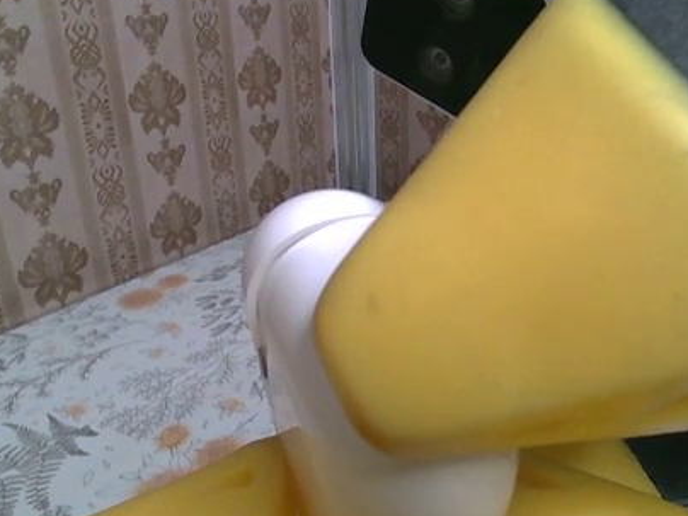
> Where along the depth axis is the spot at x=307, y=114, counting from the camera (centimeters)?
About 85.2cm from the camera.
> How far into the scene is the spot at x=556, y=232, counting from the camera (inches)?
I'd estimate 1.9in.
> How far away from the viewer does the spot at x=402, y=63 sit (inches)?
About 6.1in.
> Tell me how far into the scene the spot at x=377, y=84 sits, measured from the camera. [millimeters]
Roughly 870mm.
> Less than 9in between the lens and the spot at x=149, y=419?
no
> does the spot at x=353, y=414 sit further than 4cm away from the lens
yes
